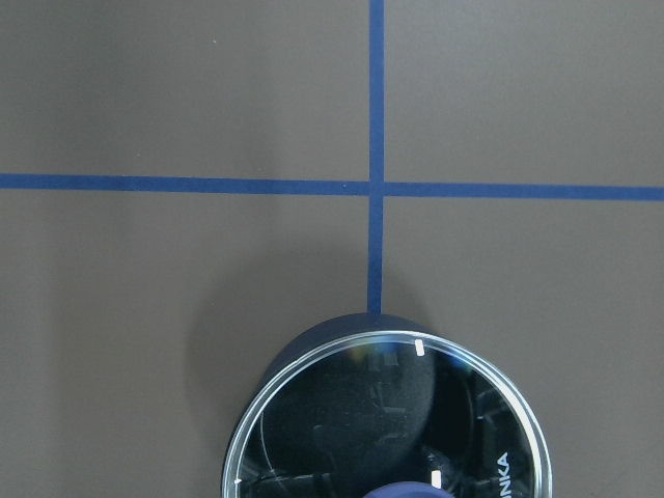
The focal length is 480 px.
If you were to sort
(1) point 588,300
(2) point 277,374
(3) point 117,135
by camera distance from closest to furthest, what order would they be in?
(2) point 277,374, (3) point 117,135, (1) point 588,300

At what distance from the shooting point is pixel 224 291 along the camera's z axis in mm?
333

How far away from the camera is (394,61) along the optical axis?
13.02 inches

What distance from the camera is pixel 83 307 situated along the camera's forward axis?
1.077 feet

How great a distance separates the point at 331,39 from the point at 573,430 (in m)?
0.327

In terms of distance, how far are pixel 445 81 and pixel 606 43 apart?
0.118 meters

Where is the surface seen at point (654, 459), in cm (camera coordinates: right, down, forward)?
(23.9, 15.4, 35.4)

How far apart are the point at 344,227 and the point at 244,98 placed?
11.1cm

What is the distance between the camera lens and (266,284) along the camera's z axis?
1.095 ft

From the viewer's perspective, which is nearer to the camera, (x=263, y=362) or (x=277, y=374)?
(x=277, y=374)

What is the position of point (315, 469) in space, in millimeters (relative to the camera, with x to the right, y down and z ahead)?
(-11, 149, 329)

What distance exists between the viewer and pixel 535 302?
0.344m

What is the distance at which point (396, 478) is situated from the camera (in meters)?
0.334

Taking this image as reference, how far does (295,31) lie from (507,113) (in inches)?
6.19

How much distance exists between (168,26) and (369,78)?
0.139 metres

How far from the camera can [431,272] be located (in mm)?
339

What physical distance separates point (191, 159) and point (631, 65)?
315 millimetres

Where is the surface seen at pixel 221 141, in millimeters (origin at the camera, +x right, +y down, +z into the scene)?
(-75, -74, 327)

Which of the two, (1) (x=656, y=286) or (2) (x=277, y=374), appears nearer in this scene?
(2) (x=277, y=374)

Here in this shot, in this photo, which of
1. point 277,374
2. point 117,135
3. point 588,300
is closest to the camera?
point 277,374

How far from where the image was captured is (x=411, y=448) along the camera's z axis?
13.12 inches

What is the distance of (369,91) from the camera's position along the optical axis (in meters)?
0.331
